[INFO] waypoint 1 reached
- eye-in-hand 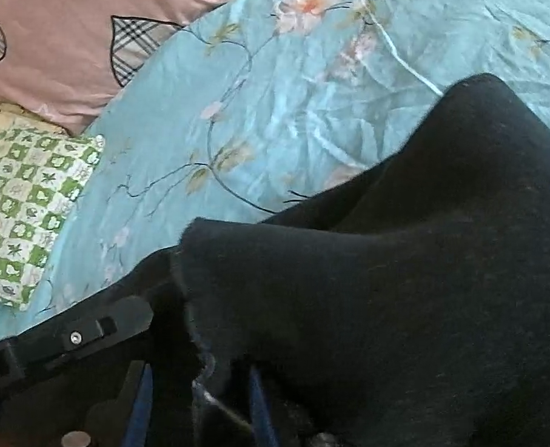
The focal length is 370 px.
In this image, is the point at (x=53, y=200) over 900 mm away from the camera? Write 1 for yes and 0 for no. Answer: 0
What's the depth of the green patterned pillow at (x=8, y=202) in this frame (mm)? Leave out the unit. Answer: 517
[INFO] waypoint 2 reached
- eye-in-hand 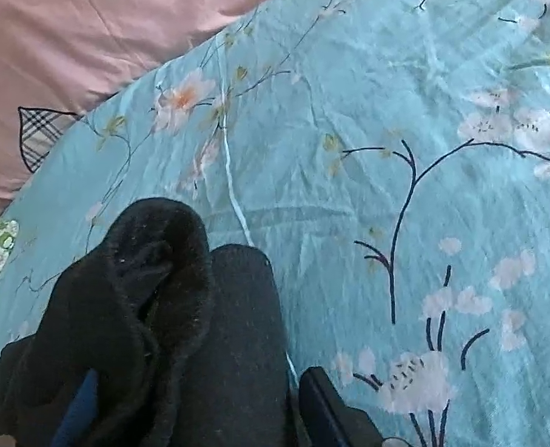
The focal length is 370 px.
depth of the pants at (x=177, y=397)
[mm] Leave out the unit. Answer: 93
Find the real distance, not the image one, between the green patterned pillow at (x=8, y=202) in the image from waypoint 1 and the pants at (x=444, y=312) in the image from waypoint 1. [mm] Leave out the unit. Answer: 661
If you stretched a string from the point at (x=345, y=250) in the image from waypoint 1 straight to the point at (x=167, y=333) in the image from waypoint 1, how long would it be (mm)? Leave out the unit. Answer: 114
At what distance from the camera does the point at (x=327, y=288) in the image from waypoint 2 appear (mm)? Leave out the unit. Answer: 148
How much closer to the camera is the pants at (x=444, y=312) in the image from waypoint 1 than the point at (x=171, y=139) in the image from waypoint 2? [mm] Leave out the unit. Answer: 321
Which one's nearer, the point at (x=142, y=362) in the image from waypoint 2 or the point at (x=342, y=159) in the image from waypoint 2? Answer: point at (x=142, y=362) in the image from waypoint 2
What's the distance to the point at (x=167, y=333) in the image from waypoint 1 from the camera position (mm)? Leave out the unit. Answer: 172
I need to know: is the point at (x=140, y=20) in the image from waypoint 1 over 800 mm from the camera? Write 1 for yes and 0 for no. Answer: 0
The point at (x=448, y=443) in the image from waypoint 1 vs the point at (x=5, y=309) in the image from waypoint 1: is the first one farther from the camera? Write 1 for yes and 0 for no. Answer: 0
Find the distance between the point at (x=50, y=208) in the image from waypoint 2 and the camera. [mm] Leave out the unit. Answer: 509
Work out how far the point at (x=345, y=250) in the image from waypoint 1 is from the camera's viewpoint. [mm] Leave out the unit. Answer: 95
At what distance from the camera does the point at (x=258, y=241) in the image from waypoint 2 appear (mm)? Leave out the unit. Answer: 200
